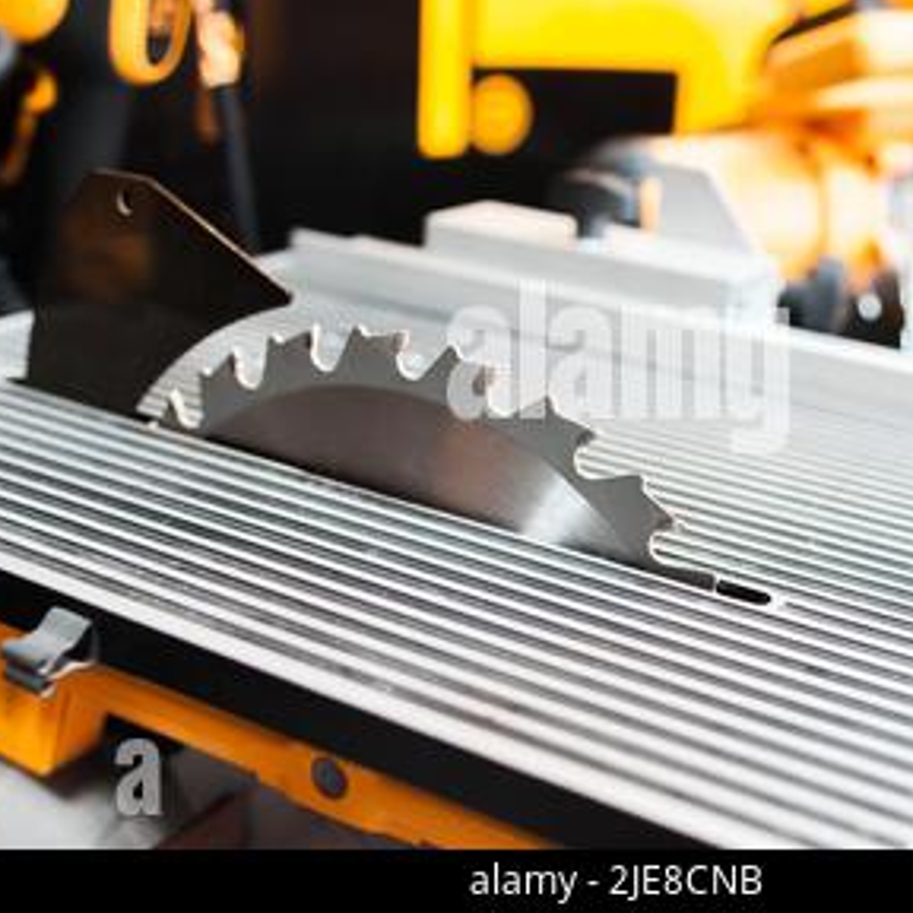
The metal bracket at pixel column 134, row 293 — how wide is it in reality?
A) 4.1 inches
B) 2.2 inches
A) 4.1 inches
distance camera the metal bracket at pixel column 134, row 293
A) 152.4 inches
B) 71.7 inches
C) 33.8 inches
C) 33.8 inches
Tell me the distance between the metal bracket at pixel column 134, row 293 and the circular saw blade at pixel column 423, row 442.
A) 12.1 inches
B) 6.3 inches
B) 6.3 inches
